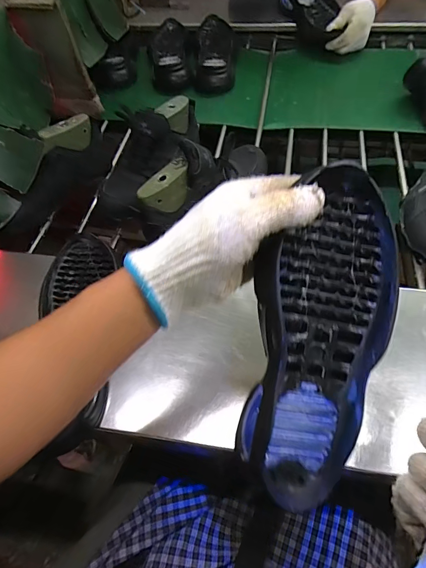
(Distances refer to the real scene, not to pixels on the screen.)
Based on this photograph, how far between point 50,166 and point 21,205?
8.3 centimetres

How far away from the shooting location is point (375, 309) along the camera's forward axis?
0.302 metres

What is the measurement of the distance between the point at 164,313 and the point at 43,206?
0.466 metres

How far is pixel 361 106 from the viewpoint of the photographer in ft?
2.508

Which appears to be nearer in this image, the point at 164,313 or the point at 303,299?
the point at 164,313

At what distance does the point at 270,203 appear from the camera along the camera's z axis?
0.253 metres

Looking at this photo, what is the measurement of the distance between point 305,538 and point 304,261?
0.378 meters

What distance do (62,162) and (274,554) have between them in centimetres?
67.3

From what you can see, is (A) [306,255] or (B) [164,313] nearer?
(B) [164,313]

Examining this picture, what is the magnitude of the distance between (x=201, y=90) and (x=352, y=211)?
686 millimetres

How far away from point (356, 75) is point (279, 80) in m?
0.173

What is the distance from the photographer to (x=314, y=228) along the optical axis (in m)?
0.296

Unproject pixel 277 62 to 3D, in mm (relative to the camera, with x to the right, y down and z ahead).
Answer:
(163, -562, 903)

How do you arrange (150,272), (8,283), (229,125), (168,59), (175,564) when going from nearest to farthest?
(150,272)
(175,564)
(8,283)
(229,125)
(168,59)

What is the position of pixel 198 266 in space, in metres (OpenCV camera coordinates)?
(-0.010, -0.013, 0.255)

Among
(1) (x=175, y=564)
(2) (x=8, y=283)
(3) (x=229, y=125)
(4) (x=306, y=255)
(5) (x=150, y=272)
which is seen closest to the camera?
(5) (x=150, y=272)

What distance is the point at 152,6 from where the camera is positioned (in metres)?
1.046

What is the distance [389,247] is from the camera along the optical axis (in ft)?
0.941

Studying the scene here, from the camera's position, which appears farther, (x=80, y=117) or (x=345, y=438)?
(x=80, y=117)

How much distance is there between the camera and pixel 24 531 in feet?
3.089

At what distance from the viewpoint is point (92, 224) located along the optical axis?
654mm

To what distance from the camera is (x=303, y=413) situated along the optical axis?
0.312 m

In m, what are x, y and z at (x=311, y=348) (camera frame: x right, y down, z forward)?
(0.085, 0.056, 0.308)
